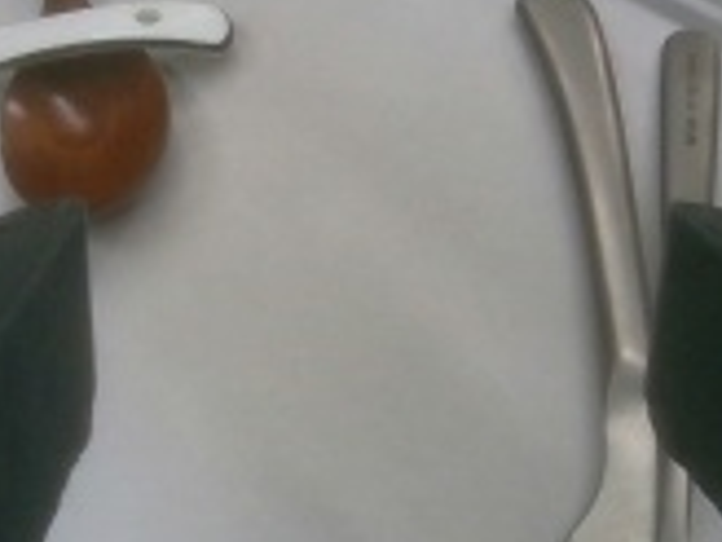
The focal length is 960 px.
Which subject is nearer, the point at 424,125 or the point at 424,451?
the point at 424,451

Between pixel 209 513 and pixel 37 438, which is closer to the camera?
pixel 37 438

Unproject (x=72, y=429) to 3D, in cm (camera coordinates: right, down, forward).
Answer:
(-2.7, 1.5, 8.9)

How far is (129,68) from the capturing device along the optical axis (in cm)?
22.4

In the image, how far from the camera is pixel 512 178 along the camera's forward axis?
0.721ft

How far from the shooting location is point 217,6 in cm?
25.2

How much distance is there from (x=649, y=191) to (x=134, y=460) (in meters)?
0.124

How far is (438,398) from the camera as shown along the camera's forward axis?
0.195m

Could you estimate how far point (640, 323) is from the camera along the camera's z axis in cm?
19.7

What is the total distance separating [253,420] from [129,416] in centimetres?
2.6

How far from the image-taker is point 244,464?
7.46 inches

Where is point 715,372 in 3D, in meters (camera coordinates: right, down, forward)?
(0.033, 0.009, 0.092)

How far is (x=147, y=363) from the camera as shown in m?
0.201

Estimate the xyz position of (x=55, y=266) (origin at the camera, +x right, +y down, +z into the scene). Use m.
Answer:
(-0.027, 0.000, 0.084)

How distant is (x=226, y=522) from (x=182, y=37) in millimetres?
115

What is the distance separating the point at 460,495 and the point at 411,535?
12 millimetres

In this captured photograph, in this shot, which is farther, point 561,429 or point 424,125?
point 424,125

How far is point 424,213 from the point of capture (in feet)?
0.709

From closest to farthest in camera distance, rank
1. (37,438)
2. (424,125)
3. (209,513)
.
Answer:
(37,438), (209,513), (424,125)

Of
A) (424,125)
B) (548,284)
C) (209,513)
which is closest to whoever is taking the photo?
(209,513)

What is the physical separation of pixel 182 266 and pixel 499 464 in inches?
3.14

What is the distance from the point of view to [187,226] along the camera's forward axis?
0.714 ft
